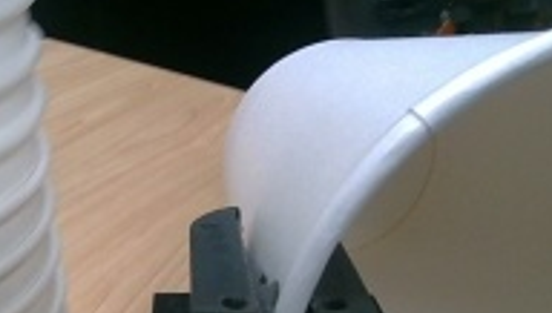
How far does the spot at 484,64 lie from the point of view of this shot?
Somewhere near 0.080 m.
is the spot at 27,234 nearer to camera compared to the spot at 148,211
(yes/no)
yes
Can you tell if the spot at 93,231 is closer to the camera than the spot at 21,208? (yes/no)
no
How far does the spot at 90,96 lie from the point of view of this shot?
The spot at 90,96 sits about 0.538 m away.
What's the z-distance of the spot at 18,50 from the camera?
Around 0.133 m.
